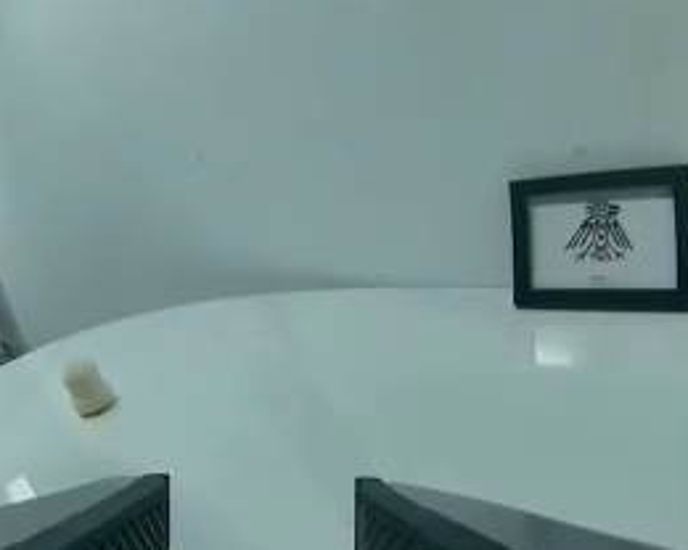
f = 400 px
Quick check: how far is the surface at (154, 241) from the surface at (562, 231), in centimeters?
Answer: ~70.4 centimeters
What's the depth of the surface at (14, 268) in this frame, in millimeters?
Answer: The camera is 1679 millimeters from the surface at (14, 268).
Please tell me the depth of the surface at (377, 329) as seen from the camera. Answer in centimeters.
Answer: 38.7 centimeters from the camera.
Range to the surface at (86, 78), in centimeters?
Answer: About 70.3 centimeters.
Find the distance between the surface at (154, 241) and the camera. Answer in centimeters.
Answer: It's 75.1 centimeters away.
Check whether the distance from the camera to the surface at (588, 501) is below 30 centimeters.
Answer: Yep
